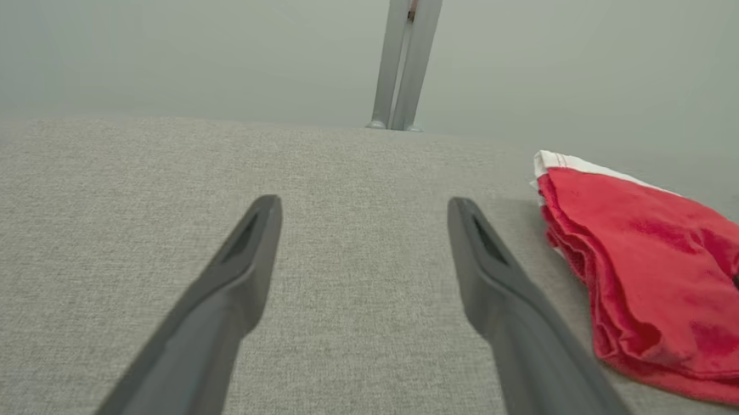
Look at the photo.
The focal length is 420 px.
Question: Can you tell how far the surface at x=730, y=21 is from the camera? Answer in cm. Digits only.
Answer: 72.0

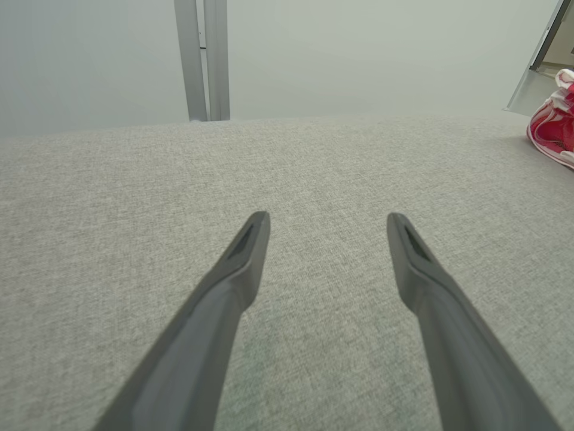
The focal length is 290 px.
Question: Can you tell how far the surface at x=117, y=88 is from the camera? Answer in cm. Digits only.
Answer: 51.4

